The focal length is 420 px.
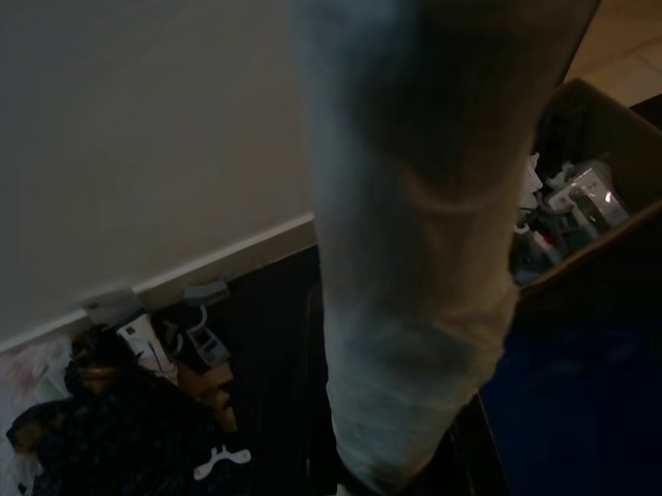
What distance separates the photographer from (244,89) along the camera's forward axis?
0.477m

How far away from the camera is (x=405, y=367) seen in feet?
0.290

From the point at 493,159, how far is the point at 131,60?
0.418m

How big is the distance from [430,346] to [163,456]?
2.005ft

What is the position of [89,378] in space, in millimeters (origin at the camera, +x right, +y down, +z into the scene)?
(-342, 186, 583)

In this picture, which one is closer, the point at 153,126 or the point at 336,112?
the point at 336,112

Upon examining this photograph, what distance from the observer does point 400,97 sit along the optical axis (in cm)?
8.4

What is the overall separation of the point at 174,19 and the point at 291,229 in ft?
1.278

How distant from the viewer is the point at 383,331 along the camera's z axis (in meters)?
0.091

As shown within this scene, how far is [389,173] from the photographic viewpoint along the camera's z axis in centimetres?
9.2

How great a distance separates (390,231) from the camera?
9.7cm

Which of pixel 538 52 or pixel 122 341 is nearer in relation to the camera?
pixel 538 52

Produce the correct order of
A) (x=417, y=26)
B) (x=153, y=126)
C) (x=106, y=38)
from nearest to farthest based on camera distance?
1. (x=417, y=26)
2. (x=106, y=38)
3. (x=153, y=126)

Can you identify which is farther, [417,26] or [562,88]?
[562,88]

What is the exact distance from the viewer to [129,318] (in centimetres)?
69.2

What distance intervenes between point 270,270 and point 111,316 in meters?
0.269

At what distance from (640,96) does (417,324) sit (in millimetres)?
1044

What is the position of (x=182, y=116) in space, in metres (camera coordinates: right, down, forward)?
(-0.171, -0.144, 0.472)

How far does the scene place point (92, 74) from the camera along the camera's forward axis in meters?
0.398

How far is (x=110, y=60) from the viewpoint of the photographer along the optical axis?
39.4 cm

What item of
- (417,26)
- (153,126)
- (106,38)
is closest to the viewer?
(417,26)

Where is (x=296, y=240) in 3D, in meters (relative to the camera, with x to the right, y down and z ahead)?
(-0.069, -0.009, 0.748)
